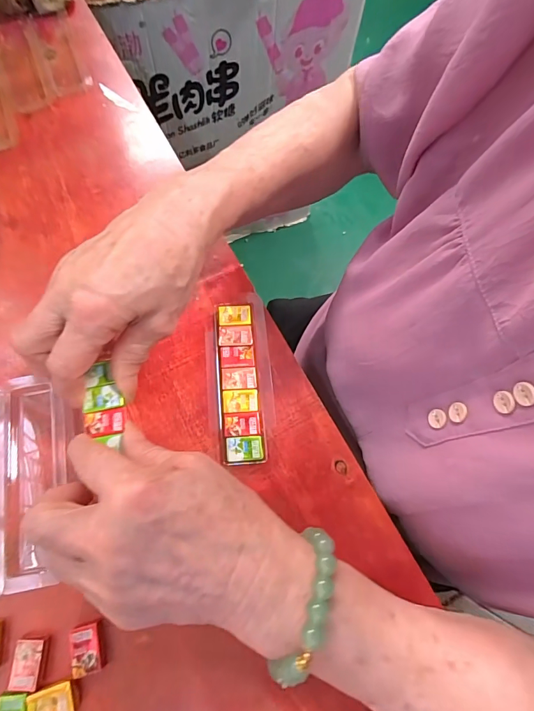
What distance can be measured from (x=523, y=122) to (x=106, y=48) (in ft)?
1.381

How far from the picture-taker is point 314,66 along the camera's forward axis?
73.8cm

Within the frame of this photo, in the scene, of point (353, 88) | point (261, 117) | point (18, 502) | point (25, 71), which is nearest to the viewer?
point (18, 502)

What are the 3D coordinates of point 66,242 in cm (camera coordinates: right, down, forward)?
(-17.5, -9.6, 31.4)

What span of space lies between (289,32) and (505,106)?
62.6cm

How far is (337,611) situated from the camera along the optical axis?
16.7cm

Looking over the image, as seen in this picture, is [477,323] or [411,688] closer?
[411,688]

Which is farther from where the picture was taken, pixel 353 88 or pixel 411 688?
pixel 353 88

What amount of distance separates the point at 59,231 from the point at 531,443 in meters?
0.371

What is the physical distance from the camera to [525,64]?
7.49 inches

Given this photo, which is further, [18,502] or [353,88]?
[353,88]

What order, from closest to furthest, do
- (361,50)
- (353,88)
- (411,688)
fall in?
(411,688), (353,88), (361,50)

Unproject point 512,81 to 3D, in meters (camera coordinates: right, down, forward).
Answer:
(0.122, -0.137, 0.197)

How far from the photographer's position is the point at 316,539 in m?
0.190

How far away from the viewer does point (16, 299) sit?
0.960ft

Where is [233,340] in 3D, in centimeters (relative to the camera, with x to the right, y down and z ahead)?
(-2.7, -1.1, 28.7)

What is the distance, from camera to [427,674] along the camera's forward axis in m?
0.168

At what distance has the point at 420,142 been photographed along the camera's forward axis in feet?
0.769

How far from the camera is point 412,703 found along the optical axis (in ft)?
0.549

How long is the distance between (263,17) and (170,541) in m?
0.770

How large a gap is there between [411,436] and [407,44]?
25.4cm

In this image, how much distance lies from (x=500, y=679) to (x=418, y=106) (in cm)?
31.0

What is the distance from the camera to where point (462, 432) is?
236 mm
